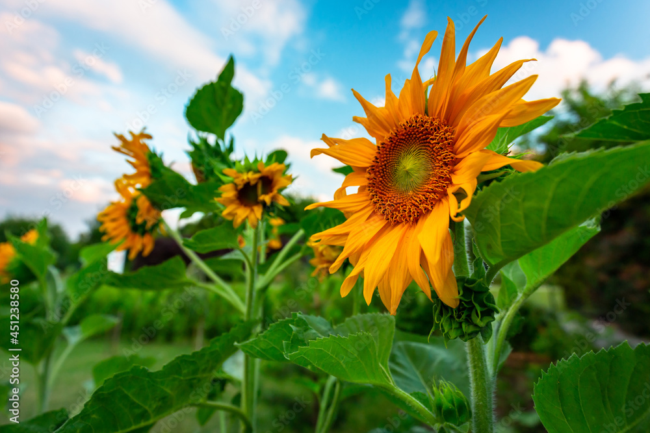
the sunflower stem at <208, 272> camera depth = 44.3 cm
the spot at <478, 81> distance from lens = 24.3 cm
the sunflower center disc at <411, 169> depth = 26.7 cm
distance from the sunflower stem at <208, 272> to the sunflower at <424, 171> = 26.8 cm
spatial distance the sunflower center disc at <411, 169> to the spot at <457, 329> = 9.9 cm
the sunflower at <424, 171> depth estimate = 26.0 cm
the spot at <455, 287> z distance from camera = 22.2 cm
